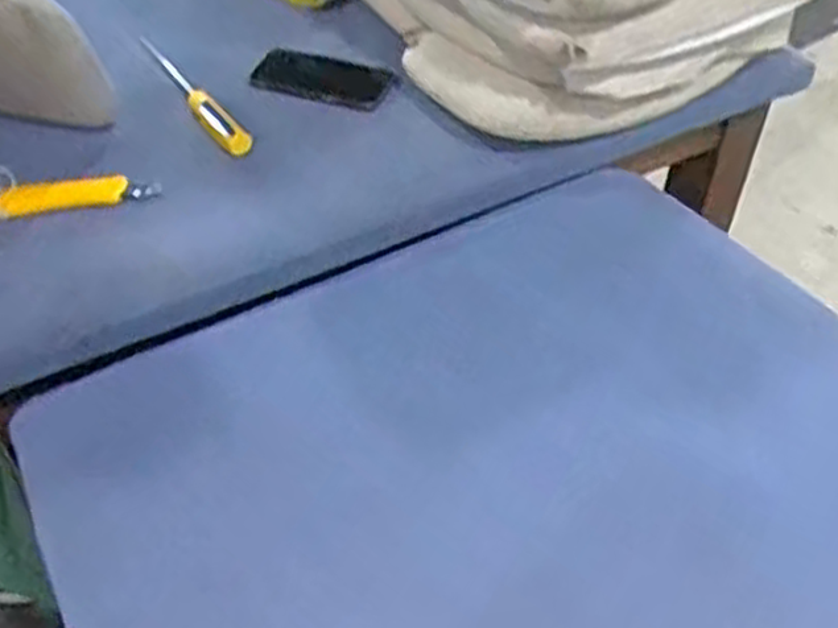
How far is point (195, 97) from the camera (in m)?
0.999
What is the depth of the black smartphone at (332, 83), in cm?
109.2
